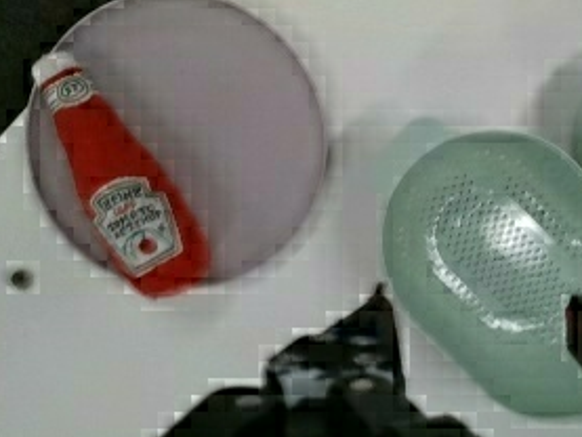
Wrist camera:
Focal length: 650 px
### Let me know the depth of the spot at pixel (318, 408). Report lengths in cm. No need to be exact.
11 cm.

### please estimate depth for the spot at pixel (383, 375)
Report lengths in cm. No need to be exact.
12 cm.

### Can you tell how far the spot at pixel (213, 417) is from the camera, in cm? No need to be exact.
10 cm.

### nearer the camera? the spot at pixel (379, 347) or the spot at pixel (383, 414)
The spot at pixel (383, 414).

### Compute the depth of the spot at pixel (377, 366) in camera coordinates. Report lengths in cm. No need to be exact.
12 cm.

### Depth estimate for the spot at pixel (356, 423), please. Report lengths in cm. No need to be exact.
10 cm.

